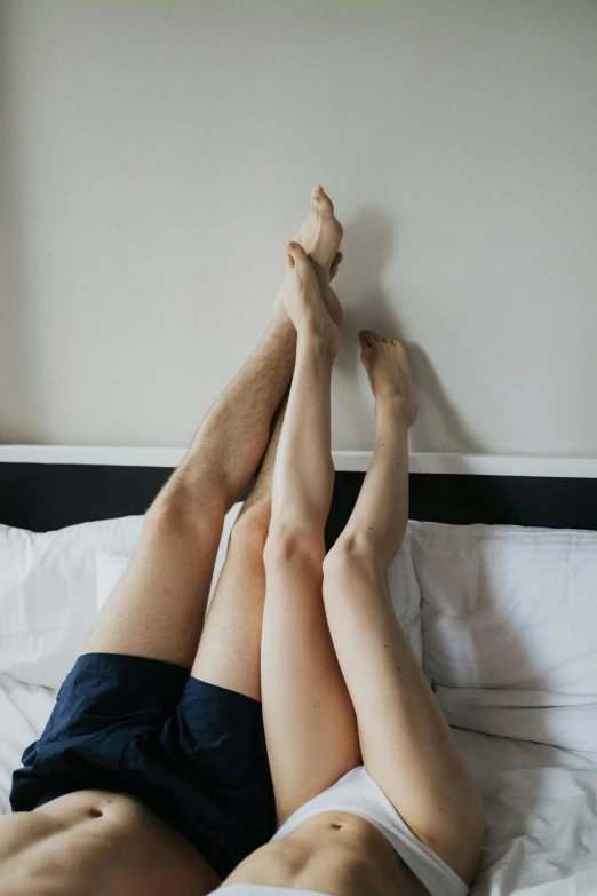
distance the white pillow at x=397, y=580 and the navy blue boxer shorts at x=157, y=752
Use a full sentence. The distance of the white pillow at x=397, y=580 from the navy blue boxer shorts at x=157, y=752 is about 0.57 m.
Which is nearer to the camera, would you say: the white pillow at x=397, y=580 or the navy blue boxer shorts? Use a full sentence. Out of the white pillow at x=397, y=580 and the navy blue boxer shorts, closest to the camera is the navy blue boxer shorts.
